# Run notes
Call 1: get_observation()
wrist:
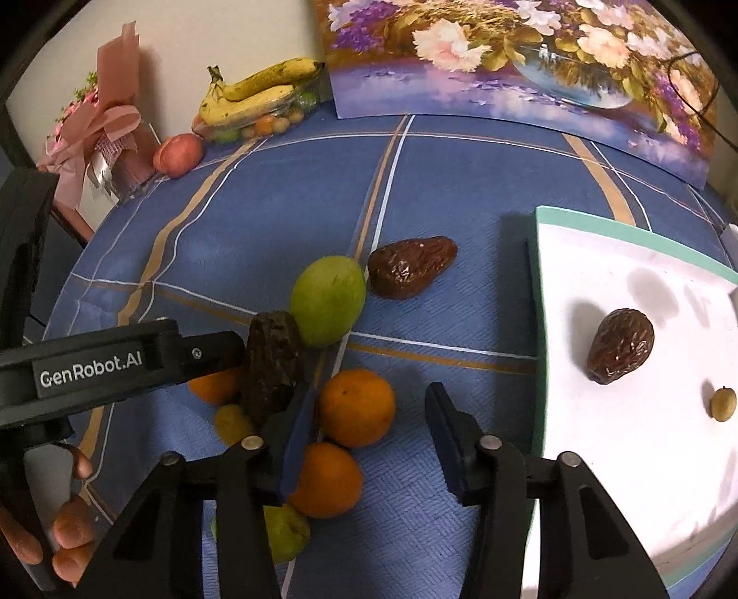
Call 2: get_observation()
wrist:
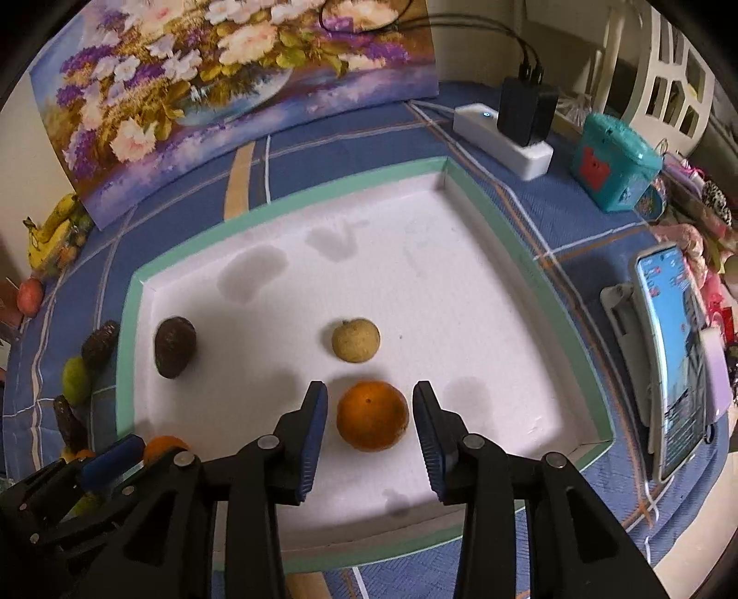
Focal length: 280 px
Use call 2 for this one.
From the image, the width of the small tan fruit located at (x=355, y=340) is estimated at 3 cm.
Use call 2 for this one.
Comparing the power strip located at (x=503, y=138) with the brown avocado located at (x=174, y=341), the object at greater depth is the power strip.
